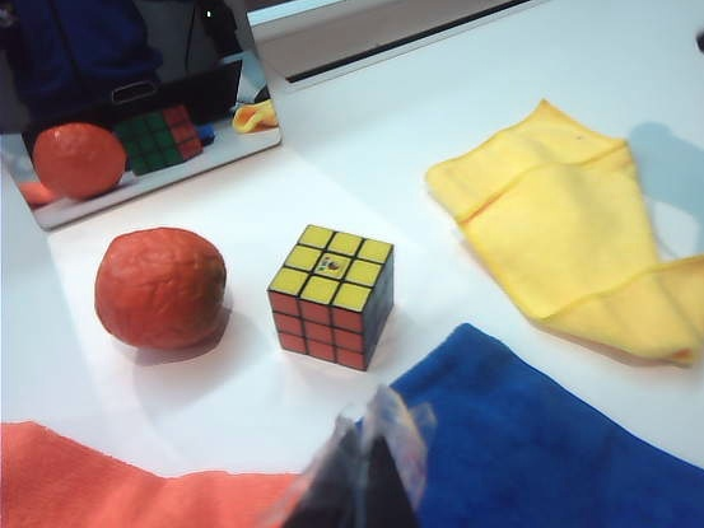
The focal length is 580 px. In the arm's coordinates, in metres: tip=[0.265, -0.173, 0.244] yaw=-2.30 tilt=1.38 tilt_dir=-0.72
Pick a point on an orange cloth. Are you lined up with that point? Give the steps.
Orange cloth: at (64, 484)
Spot straight below the gripper: below the picture
Offset right in the picture: about -0.154 m
Offset up in the picture: about 0.074 m
Picture right, in the arm's axes = (cos(yaw), sin(yaw)) = (cos(-2.30), sin(-2.30)) = (-0.666, -0.746)
Picture up, in the arm's axes = (-sin(yaw), cos(yaw)) = (0.746, -0.666)
Move = offset right * picture right + offset up * picture up = -0.154 * (-0.666, -0.746) + 0.074 * (0.746, -0.666) = (0.158, 0.066) m
New position = tip + move = (0.265, -0.173) + (0.158, 0.066) = (0.423, -0.107) m
Distance to move = sqrt(0.158^2 + 0.066^2) = 0.171 m
Lined up (within 0.02 m)? 0.171 >= 0.02, so no
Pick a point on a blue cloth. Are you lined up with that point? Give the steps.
Blue cloth: at (525, 454)
Spot straight below the gripper: below the picture
Offset right in the picture: about 0.057 m
Offset up in the picture: about 0.099 m
Picture right, in the arm's axes = (cos(yaw), sin(yaw)) = (cos(-2.30), sin(-2.30)) = (-0.666, -0.746)
Picture up, in the arm's axes = (-sin(yaw), cos(yaw)) = (0.746, -0.666)
Move = offset right * picture right + offset up * picture up = 0.057 * (-0.666, -0.746) + 0.099 * (0.746, -0.666) = (0.036, -0.108) m
New position = tip + move = (0.265, -0.173) + (0.036, -0.108) = (0.301, -0.281) m
Distance to move = sqrt(0.036^2 + (-0.108)^2) = 0.114 m
Lined up (within 0.02 m)? 0.114 >= 0.02, so no
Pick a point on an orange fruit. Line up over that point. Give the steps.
Orange fruit: at (159, 276)
Spot straight below the gripper: below the picture
Offset right in the picture: about -0.134 m
Offset up in the picture: about 0.170 m
Picture right, in the arm's axes = (cos(yaw), sin(yaw)) = (cos(-2.30), sin(-2.30)) = (-0.666, -0.746)
Picture up, in the arm's axes = (-sin(yaw), cos(yaw)) = (0.746, -0.666)
Move = offset right * picture right + offset up * picture up = -0.134 * (-0.666, -0.746) + 0.170 * (0.746, -0.666) = (0.216, -0.013) m
New position = tip + move = (0.265, -0.173) + (0.216, -0.013) = (0.481, -0.186) m
Distance to move = sqrt(0.216^2 + (-0.013)^2) = 0.216 m
Already lined up (within 0.02 m)? 0.216 >= 0.02, so no
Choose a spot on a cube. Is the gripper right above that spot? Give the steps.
Cube: at (329, 291)
Spot straight below the gripper: below the picture
Offset right in the picture: about -0.045 m
Offset up in the picture: about 0.172 m
Picture right, in the arm's axes = (cos(yaw), sin(yaw)) = (cos(-2.30), sin(-2.30)) = (-0.666, -0.746)
Picture up, in the arm's axes = (-sin(yaw), cos(yaw)) = (0.746, -0.666)
Move = offset right * picture right + offset up * picture up = -0.045 * (-0.666, -0.746) + 0.172 * (0.746, -0.666) = (0.158, -0.081) m
New position = tip + move = (0.265, -0.173) + (0.158, -0.081) = (0.423, -0.254) m
Distance to move = sqrt(0.158^2 + (-0.081)^2) = 0.178 m
Lined up (within 0.02 m)? 0.178 >= 0.02, so no
